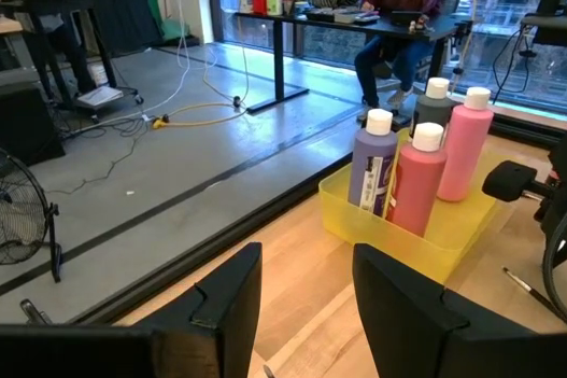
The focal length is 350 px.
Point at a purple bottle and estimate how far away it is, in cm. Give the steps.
Pixel: (374, 150)
Edges: (352, 157), (391, 164)
Span in the image = √((391 - 352)² + (164 - 157)²) = 40 px
Real span ≈ 4.5 cm
Distance = focal length · real span / span in the image = 350 · 4.5 / 40 = 39.4 cm
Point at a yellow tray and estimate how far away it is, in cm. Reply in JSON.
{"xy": [433, 253], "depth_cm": 36.5}
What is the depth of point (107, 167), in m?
2.297
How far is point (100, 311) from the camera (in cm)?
36.0
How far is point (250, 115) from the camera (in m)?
2.972
